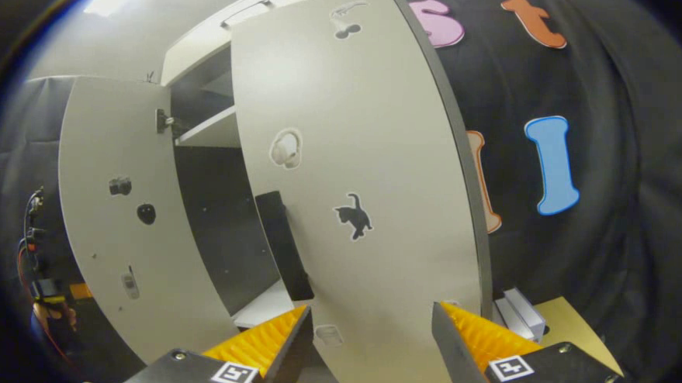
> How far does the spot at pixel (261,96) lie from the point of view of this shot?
Around 11.8 inches
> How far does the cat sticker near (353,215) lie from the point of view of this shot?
Around 11.4 inches
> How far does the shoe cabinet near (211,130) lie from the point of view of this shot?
Around 17.7 inches
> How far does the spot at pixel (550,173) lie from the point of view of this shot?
Around 21.2 inches
